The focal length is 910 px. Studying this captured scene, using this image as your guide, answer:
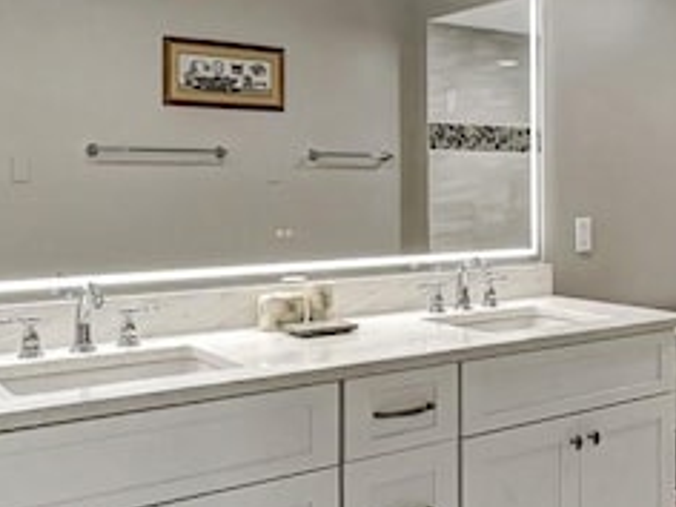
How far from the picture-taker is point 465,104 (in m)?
2.77

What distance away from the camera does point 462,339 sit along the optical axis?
2.15 meters

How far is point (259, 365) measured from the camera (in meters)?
1.85

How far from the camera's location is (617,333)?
2297 millimetres

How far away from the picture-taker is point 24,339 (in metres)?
2.05

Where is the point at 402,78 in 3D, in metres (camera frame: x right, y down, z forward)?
(0.20, -0.51, 2.66)

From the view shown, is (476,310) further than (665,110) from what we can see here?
No

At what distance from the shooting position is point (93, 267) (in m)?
2.20

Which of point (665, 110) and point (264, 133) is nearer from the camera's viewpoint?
point (264, 133)

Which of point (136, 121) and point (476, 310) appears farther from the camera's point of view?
point (476, 310)

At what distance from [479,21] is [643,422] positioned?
1306mm

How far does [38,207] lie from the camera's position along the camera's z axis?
215 centimetres

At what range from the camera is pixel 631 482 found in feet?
7.76

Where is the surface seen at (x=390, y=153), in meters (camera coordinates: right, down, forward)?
(0.16, -0.29, 2.64)

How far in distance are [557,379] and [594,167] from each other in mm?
1075

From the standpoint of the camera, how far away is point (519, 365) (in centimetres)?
214

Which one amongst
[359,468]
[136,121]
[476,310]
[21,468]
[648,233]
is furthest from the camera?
[648,233]

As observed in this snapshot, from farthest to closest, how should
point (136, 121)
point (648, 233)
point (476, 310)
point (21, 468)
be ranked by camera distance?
point (648, 233)
point (476, 310)
point (136, 121)
point (21, 468)

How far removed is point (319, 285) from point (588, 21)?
138 cm

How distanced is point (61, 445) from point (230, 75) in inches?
43.7

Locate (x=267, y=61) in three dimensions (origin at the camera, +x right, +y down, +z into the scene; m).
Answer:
(-0.17, -0.50, 2.42)

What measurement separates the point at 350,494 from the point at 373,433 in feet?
0.42

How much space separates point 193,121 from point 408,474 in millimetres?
1016
